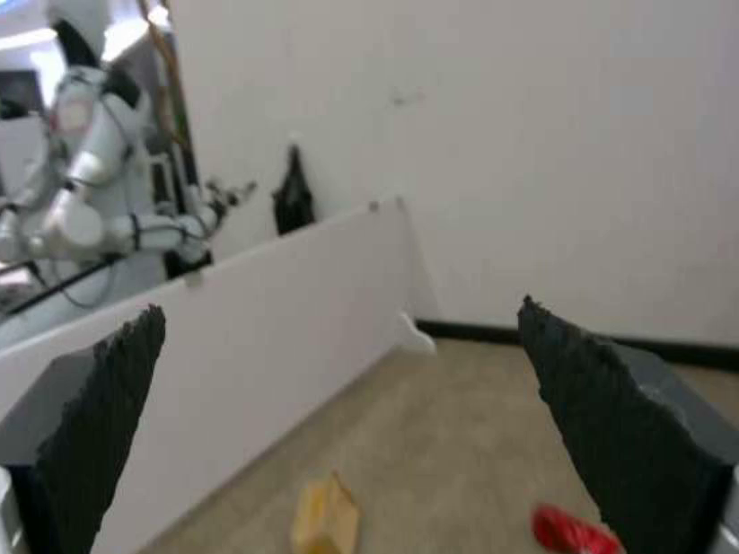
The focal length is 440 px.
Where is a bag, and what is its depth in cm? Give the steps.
Location: (325, 531)
Edge pixels: (292, 524), (359, 530)
Apparent size = sqrt((359 - 292)^2 + (530 - 524)^2) = 67 px
True size: about 13.1 cm
Distance from the camera = focal length * true size / apparent size = 440 * 13.1 / 67 = 86.0 cm
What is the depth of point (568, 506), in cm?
82.3
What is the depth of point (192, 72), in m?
2.21
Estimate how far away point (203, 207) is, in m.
1.36
